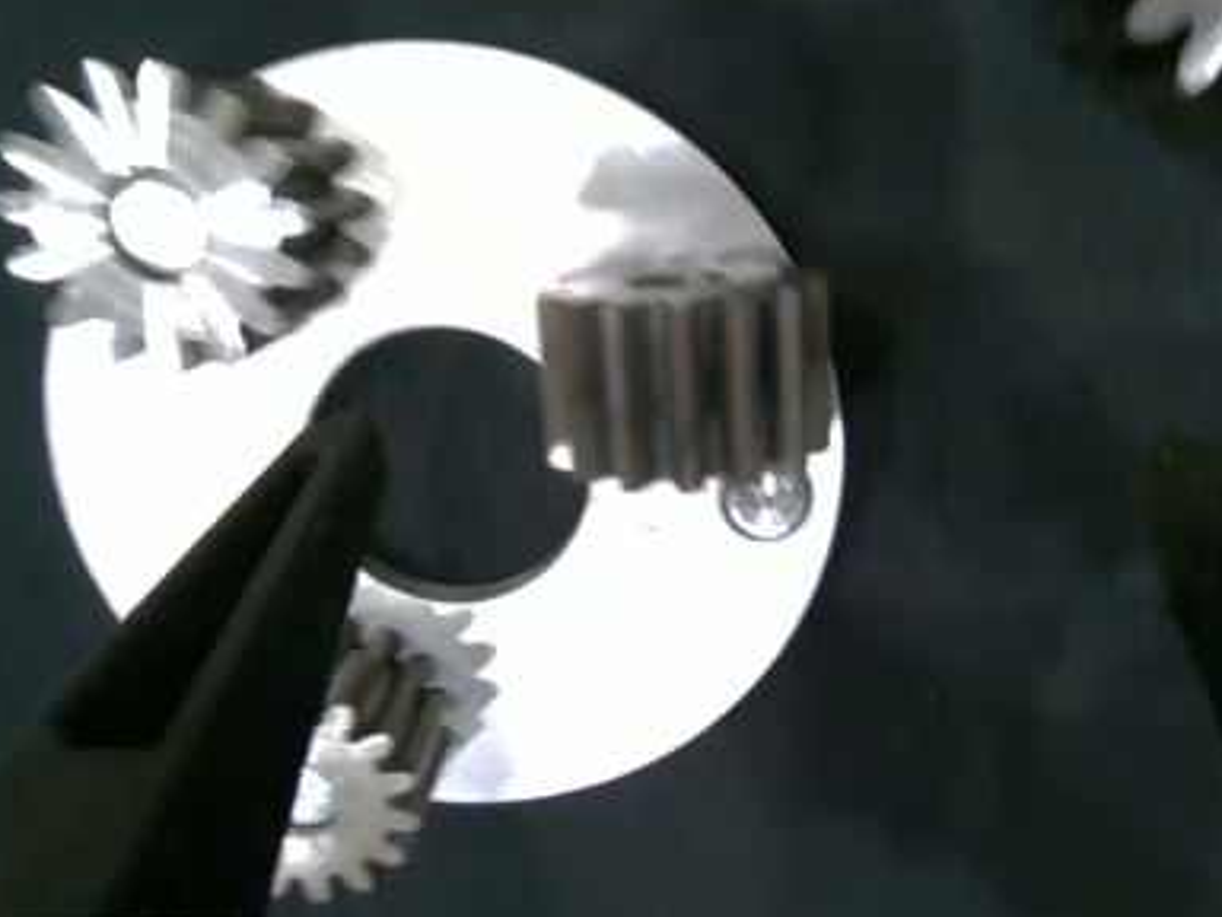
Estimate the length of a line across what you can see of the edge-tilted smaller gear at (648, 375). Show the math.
Physical size ≈ 3.9 cm
Edge pixels: (541, 380), (827, 369)
Size in the image = √((827 − 541)² + (380 − 369)²) = 286 px
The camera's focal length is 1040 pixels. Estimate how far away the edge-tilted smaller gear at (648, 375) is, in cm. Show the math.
Depth = focal length × physical size ÷ size in the image = 1040 × 3.9 ÷ 286 = 14.2 cm
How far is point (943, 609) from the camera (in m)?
0.195
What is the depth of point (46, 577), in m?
0.194
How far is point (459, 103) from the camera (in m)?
0.156
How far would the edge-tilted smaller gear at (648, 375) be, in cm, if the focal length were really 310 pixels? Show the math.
Depth = focal length × physical size ÷ size in the image = 310 × 3.9 ÷ 286 = 4.2 cm
